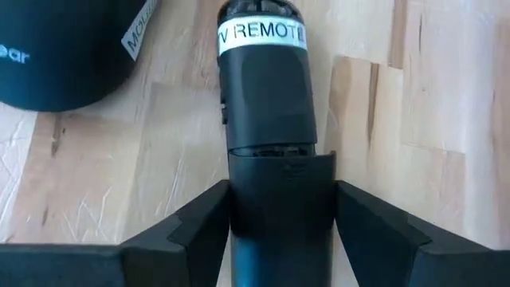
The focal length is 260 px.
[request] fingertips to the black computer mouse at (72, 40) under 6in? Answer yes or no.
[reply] yes
